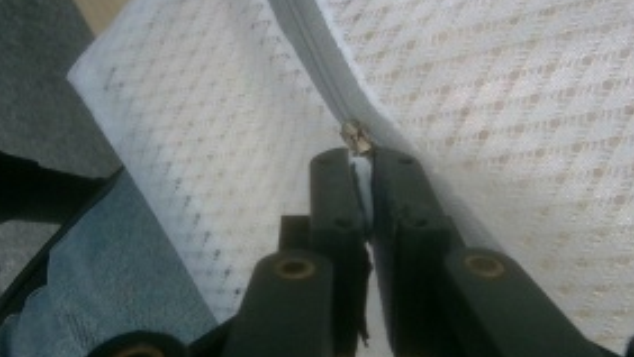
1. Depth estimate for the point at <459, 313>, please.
6.4 cm
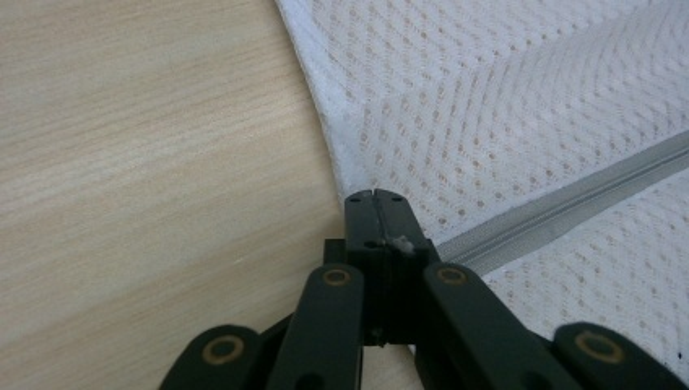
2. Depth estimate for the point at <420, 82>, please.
12.3 cm
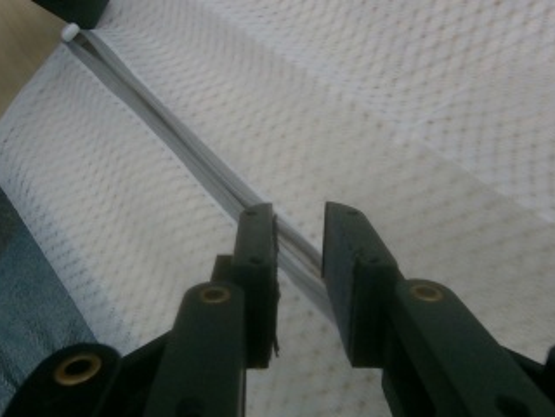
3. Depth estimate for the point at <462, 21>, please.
16.5 cm
